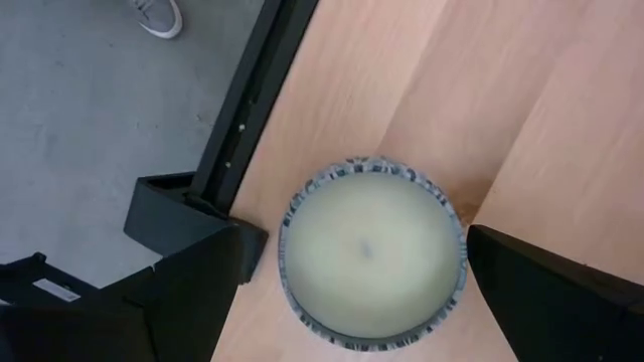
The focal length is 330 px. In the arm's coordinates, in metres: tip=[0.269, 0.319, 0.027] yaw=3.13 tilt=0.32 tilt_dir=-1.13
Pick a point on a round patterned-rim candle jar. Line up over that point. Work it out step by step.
Round patterned-rim candle jar: at (372, 256)
Going straight down, the gripper lands at: (355, 238)
Gap right in the picture ≈ 0.006 m
Gap up in the picture ≈ -0.005 m
Picture right, in the arm's axes = (cos(yaw), sin(yaw)) = (cos(3.13), sin(3.13)) = (-1.000, 0.012)
Picture up, in the arm's axes = (-sin(yaw), cos(yaw)) = (-0.012, -1.000)
Move = gap right × picture right + gap up × picture up = 0.006 × (-1.000, 0.012) + (-0.005) × (-0.012, -1.000) = (-0.006, 0.005) m
Target = tip + move = (0.269, 0.319) + (-0.006, 0.005) = (0.263, 0.324) m
Length of the move = √((-0.006)² + 0.005²) = 0.008 m
Lined up to begin with (within 0.02 m)? 0.008 < 0.02, so yes
